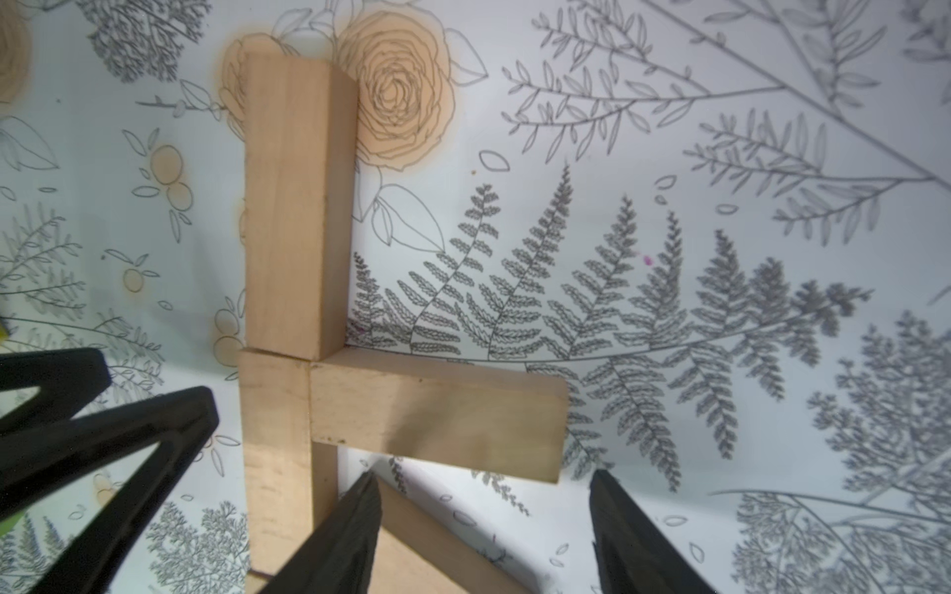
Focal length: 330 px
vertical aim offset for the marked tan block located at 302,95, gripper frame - 3.7 inches up.
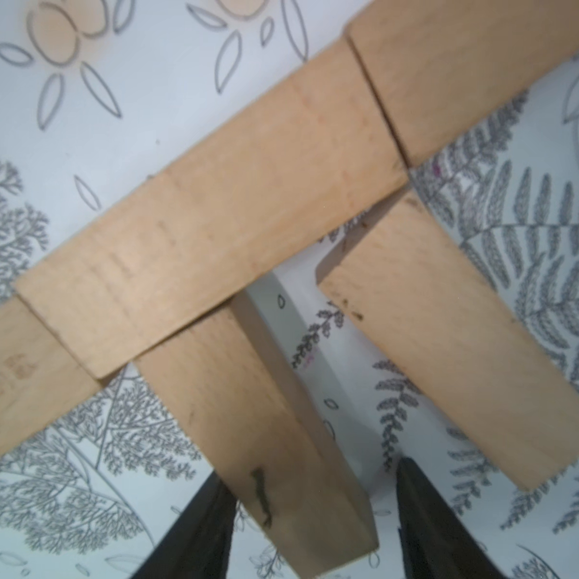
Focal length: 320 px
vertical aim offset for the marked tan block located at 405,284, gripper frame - 2.4 inches up.
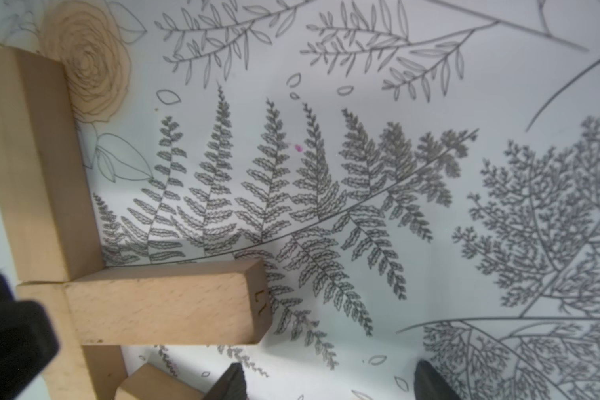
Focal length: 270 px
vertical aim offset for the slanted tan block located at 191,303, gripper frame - 1.0 inches up.
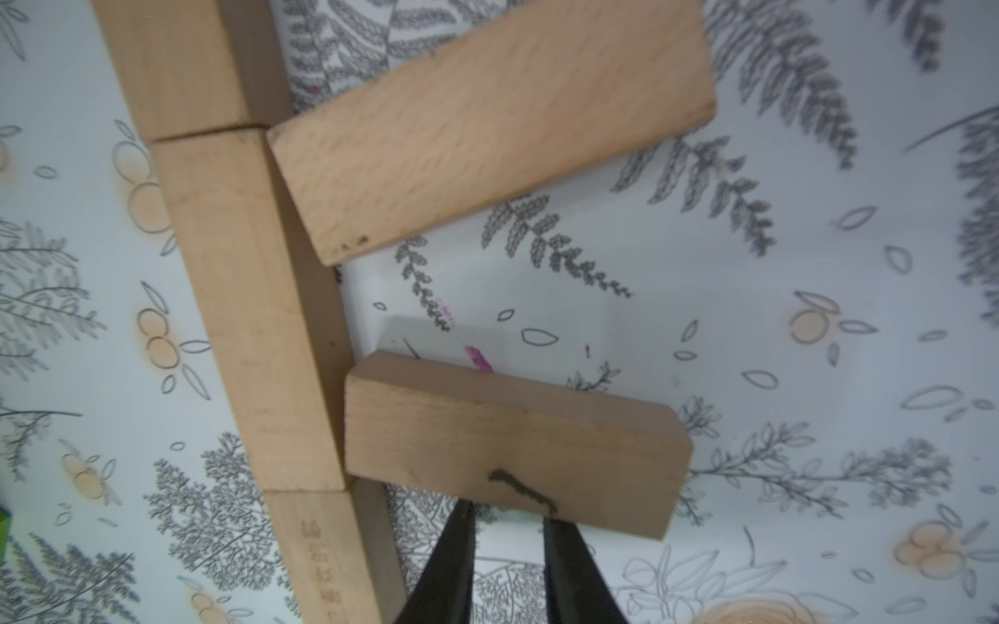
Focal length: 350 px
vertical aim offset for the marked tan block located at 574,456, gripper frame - 1.1 inches up.
